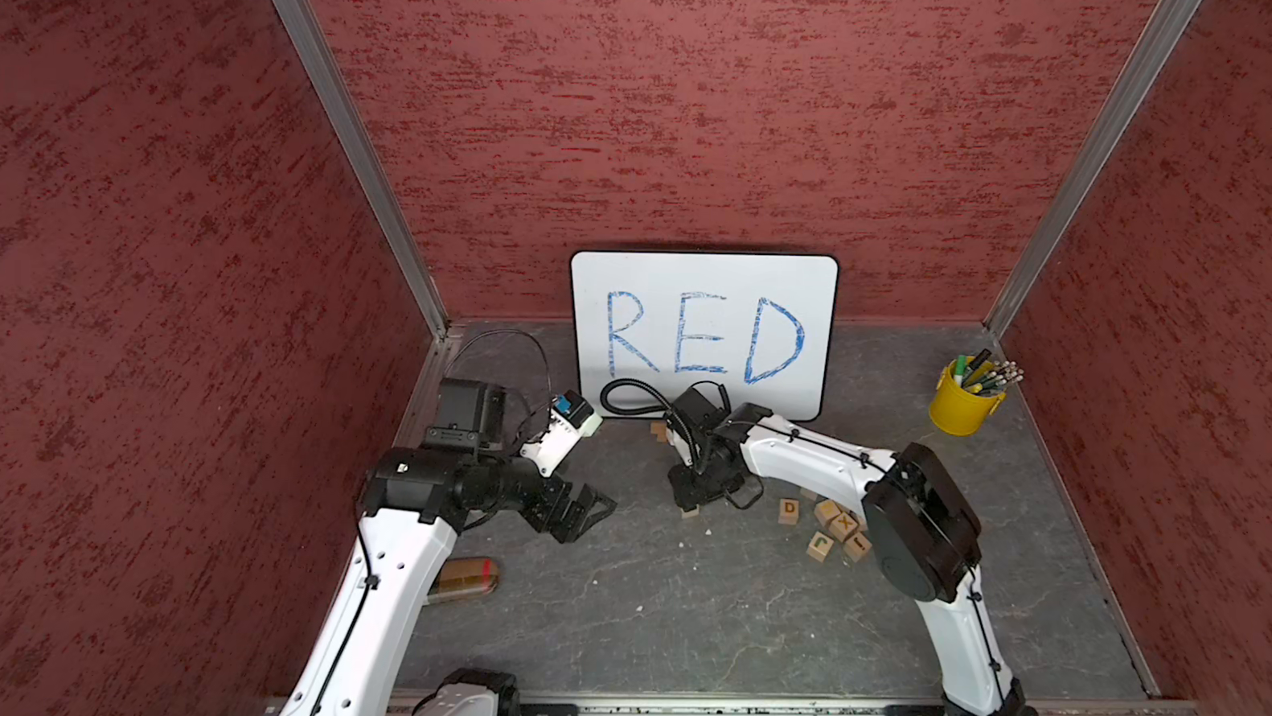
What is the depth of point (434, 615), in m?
0.856
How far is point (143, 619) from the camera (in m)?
0.597
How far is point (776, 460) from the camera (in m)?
0.652
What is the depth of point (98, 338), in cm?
54.9
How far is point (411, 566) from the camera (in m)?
0.447
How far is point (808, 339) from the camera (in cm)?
94.2
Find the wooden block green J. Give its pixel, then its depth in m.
(820, 543), 0.900 m
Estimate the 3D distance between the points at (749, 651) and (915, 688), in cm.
23.1
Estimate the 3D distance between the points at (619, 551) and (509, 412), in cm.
39.7
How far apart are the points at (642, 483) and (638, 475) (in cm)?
1.5
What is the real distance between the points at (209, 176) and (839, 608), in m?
0.988
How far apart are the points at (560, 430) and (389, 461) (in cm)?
18.5
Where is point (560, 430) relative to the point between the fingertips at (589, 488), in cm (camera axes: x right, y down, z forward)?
-1.6, -8.0, -8.7
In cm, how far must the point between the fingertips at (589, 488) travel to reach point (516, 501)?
13.2
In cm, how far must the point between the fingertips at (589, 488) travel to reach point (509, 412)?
16.9
